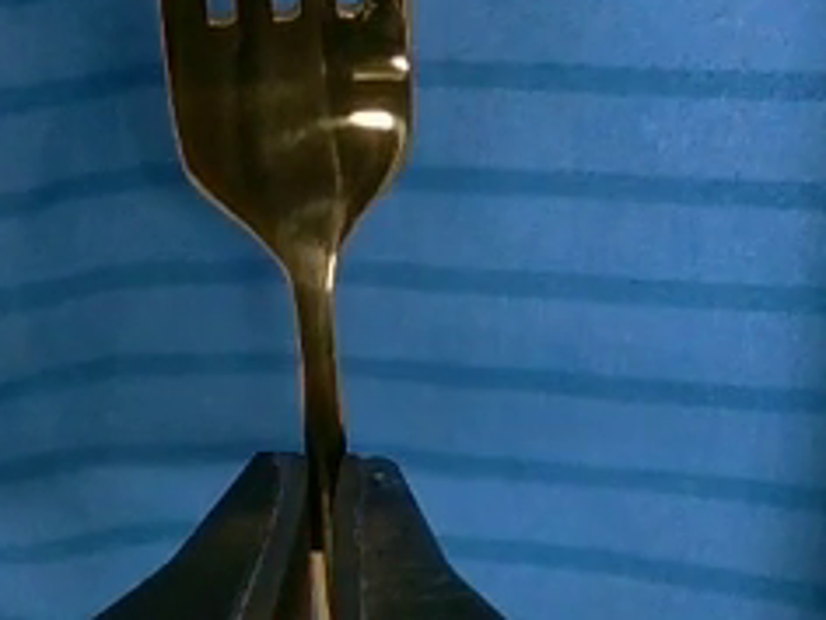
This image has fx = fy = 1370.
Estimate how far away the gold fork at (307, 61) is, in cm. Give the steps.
Actual size ≈ 2.3 cm
Edges: (170, 70), (408, 55)
Size in the image = sqrt((408 - 170)^2 + (70 - 55)^2) = 238 px
Distance from the camera = focal length * actual size / size in the image = 1370 * 2.3 / 238 = 13.2 cm
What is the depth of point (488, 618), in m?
0.096
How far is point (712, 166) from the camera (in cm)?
14.7
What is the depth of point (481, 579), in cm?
16.7
